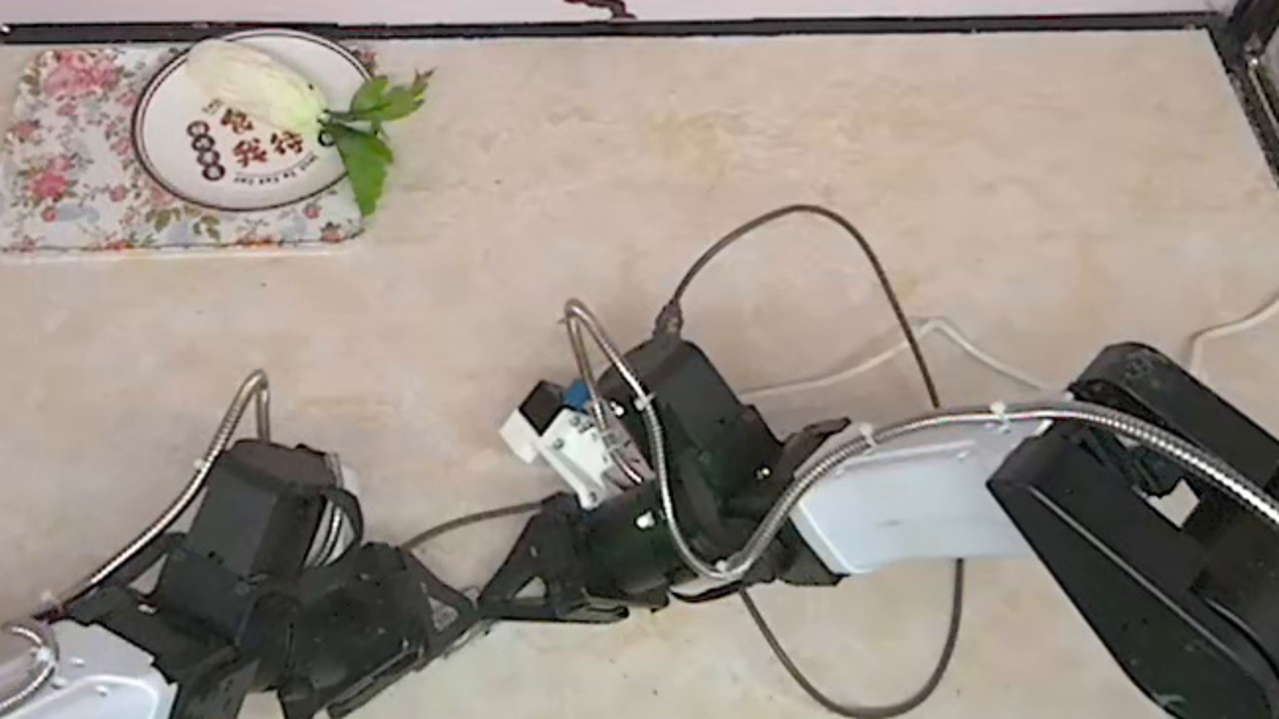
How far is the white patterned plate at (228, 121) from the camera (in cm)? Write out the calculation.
Edge pixels: (131, 121), (326, 121)
Actual size ≈ 16.1 cm
Size in pixels = 326 − 131 = 195 px
Focal length ≈ 1430 px
Distance from the camera = focal length × actual size / size in pixels = 1430 × 16.1 / 195 = 118.1 cm
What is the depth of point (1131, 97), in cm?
119.4
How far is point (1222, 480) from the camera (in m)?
0.49
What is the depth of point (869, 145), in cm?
116.0
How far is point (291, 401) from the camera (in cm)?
101.3
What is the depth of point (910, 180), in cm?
114.2
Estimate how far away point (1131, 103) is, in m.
1.19
